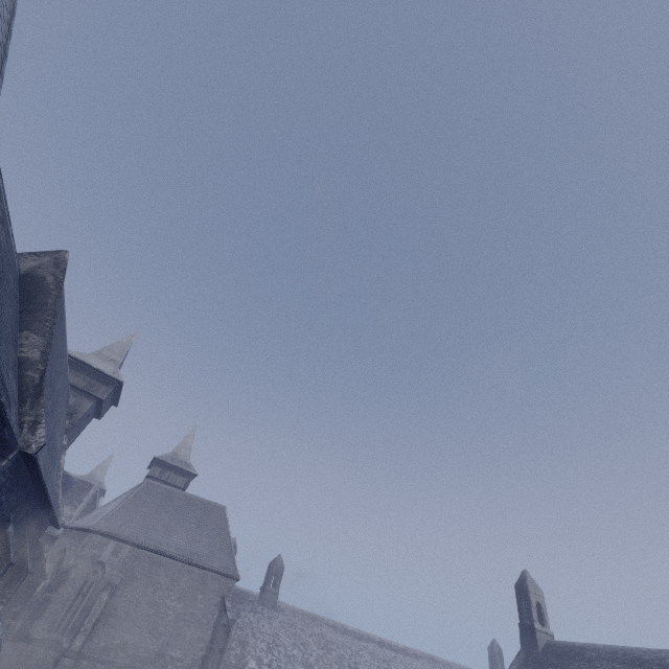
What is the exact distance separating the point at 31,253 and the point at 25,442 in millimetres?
7300

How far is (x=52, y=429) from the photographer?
49.6 feet

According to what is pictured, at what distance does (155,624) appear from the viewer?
2008 centimetres

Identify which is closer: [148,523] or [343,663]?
[148,523]

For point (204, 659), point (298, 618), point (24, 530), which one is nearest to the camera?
point (24, 530)

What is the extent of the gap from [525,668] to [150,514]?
89.2 ft

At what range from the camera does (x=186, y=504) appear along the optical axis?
26594 millimetres

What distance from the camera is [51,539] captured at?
942 inches

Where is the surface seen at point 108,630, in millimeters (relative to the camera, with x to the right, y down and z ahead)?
(-13024, 17054, 19250)

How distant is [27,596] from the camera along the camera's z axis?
16.6 m

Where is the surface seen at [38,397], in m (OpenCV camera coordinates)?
(-8.94, 1.91, 10.09)

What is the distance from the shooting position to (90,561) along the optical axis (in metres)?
20.8

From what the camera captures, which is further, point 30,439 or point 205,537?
point 205,537

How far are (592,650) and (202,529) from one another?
26.5 meters

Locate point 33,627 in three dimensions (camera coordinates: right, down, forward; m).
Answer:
(-16.38, 15.98, 18.23)

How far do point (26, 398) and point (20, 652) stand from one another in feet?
59.8

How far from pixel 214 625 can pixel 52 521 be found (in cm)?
1185

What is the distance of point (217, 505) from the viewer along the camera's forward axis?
27.8 meters

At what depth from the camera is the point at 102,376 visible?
22766mm

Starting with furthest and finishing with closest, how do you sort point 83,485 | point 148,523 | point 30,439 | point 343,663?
point 343,663 > point 83,485 > point 148,523 > point 30,439

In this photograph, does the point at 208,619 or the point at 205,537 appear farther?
the point at 205,537

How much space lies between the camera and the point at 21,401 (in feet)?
32.3

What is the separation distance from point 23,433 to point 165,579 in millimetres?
17743
